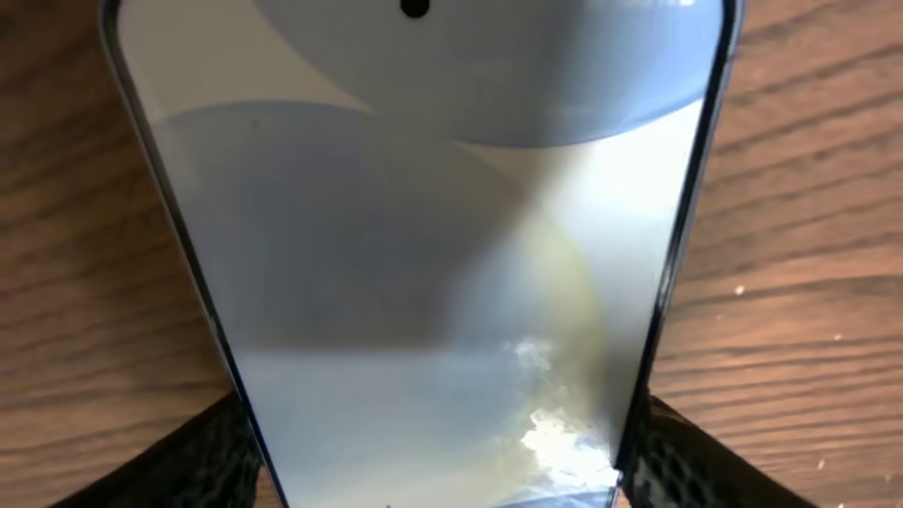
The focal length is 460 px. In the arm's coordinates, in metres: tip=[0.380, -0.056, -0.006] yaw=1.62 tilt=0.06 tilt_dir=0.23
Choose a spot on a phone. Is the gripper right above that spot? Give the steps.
Phone: pixel (422, 212)
Where the gripper would land: (448, 417)
Gap right in the picture ≈ -0.004 m
Gap up in the picture ≈ 0.048 m
Picture right, in the arm's axes = (cos(yaw), sin(yaw)) = (cos(1.62), sin(1.62)) = (-0.049, 0.999)
Picture up, in the arm's axes = (-sin(yaw), cos(yaw)) = (-0.999, -0.049)
Move = gap right * picture right + gap up * picture up = -0.004 * (-0.049, 0.999) + 0.048 * (-0.999, -0.049) = (-0.048, -0.006) m
Target = tip + move = (0.380, -0.056) + (-0.048, -0.006) = (0.332, -0.062) m
Length of the move = sqrt((-0.048)^2 + (-0.006)^2) = 0.048 m
Lined up (within 0.02 m)? 0.048 >= 0.02, so no
